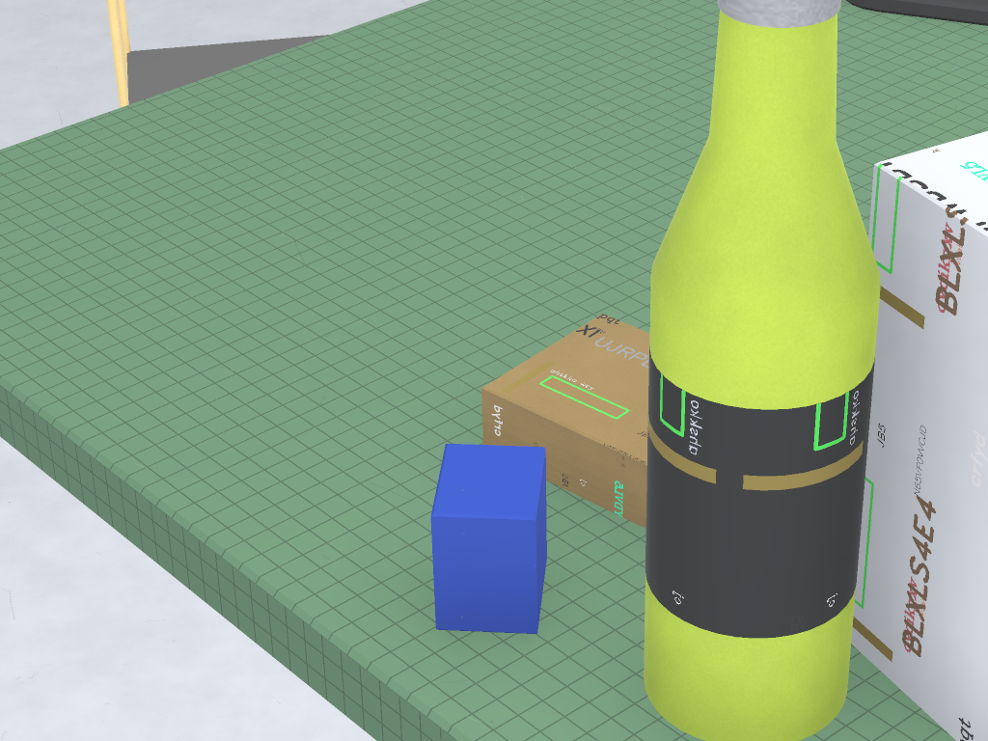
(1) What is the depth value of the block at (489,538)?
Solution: Judging by eye, the block at (489,538) is 65.3 cm from the camera.
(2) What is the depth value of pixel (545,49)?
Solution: Judging by eye, pixel (545,49) is 104.2 cm from the camera.
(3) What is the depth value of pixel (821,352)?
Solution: Judging by eye, pixel (821,352) is 55.8 cm from the camera.
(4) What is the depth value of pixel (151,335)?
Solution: Judging by eye, pixel (151,335) is 82.7 cm from the camera.
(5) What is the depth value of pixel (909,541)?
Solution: Judging by eye, pixel (909,541) is 61.9 cm from the camera.
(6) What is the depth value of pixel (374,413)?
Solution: Judging by eye, pixel (374,413) is 77.8 cm from the camera.
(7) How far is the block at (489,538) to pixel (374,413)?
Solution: A straight line from the block at (489,538) to pixel (374,413) would be 13.6 cm long.
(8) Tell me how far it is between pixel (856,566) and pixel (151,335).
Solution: The segment joining pixel (856,566) and pixel (151,335) has a length of 31.9 cm.
